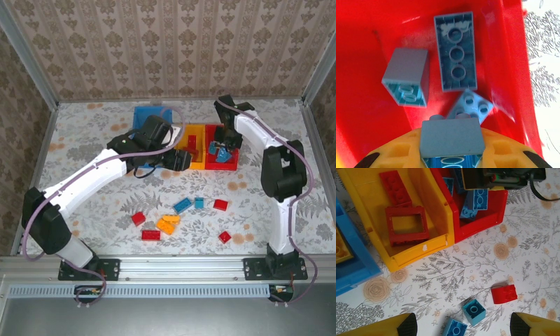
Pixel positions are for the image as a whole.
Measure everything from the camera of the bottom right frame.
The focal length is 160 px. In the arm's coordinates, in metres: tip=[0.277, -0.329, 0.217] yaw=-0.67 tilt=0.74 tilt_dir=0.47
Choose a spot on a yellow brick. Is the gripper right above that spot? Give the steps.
Yellow brick: pixel (338, 245)
Where the gripper would land: (423, 304)
Offset right in the picture: about -0.131 m
Offset up in the picture: about 0.091 m
Picture right, in the arm's axes = (cos(yaw), sin(yaw)) = (cos(-0.67), sin(-0.67)) = (0.784, -0.621)
Picture up, in the arm's axes = (-sin(yaw), cos(yaw)) = (0.621, 0.784)
Move = offset right * picture right + offset up * picture up = -0.131 * (0.784, -0.621) + 0.091 * (0.621, 0.784) = (-0.046, 0.153) m
Goal = tip + move = (0.277, -0.329) + (-0.046, 0.153) = (0.231, -0.176) m
Distance to move = sqrt((-0.046)^2 + 0.153^2) = 0.160 m
Lined up (within 0.02 m)? 0.160 >= 0.02, so no
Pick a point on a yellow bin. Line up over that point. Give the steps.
Yellow bin: pixel (417, 253)
Where the gripper would land: (423, 304)
Offset right in the picture: about -0.017 m
Offset up in the picture: about 0.083 m
Picture right, in the arm's axes = (cos(yaw), sin(yaw)) = (cos(-0.67), sin(-0.67)) = (0.784, -0.621)
Picture up, in the arm's axes = (-sin(yaw), cos(yaw)) = (0.621, 0.784)
Move = offset right * picture right + offset up * picture up = -0.017 * (0.784, -0.621) + 0.083 * (0.621, 0.784) = (0.038, 0.076) m
Goal = tip + move = (0.277, -0.329) + (0.038, 0.076) = (0.315, -0.253) m
Distance to move = sqrt(0.038^2 + 0.076^2) = 0.085 m
Already lined up (within 0.02 m)? 0.085 >= 0.02, so no
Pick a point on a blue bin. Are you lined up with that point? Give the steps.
Blue bin: pixel (348, 275)
Where the gripper would land: (423, 304)
Offset right in the picture: about -0.103 m
Offset up in the picture: about 0.042 m
Picture right, in the arm's axes = (cos(yaw), sin(yaw)) = (cos(-0.67), sin(-0.67)) = (0.784, -0.621)
Picture up, in the arm's axes = (-sin(yaw), cos(yaw)) = (0.621, 0.784)
Move = offset right * picture right + offset up * picture up = -0.103 * (0.784, -0.621) + 0.042 * (0.621, 0.784) = (-0.055, 0.097) m
Goal = tip + move = (0.277, -0.329) + (-0.055, 0.097) = (0.222, -0.232) m
Distance to move = sqrt((-0.055)^2 + 0.097^2) = 0.112 m
Lined up (within 0.02 m)? 0.112 >= 0.02, so no
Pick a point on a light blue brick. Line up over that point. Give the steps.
Light blue brick: pixel (474, 311)
Where the gripper would land: (423, 304)
Offset right in the picture: about 0.089 m
Offset up in the picture: about -0.015 m
Picture right, in the arm's axes = (cos(yaw), sin(yaw)) = (cos(-0.67), sin(-0.67)) = (0.784, -0.621)
Picture up, in the arm's axes = (-sin(yaw), cos(yaw)) = (0.621, 0.784)
Move = offset right * picture right + offset up * picture up = 0.089 * (0.784, -0.621) + (-0.015) * (0.621, 0.784) = (0.060, -0.067) m
Goal = tip + move = (0.277, -0.329) + (0.060, -0.067) = (0.337, -0.396) m
Distance to move = sqrt(0.060^2 + (-0.067)^2) = 0.090 m
Already lined up (within 0.02 m)? 0.090 >= 0.02, so no
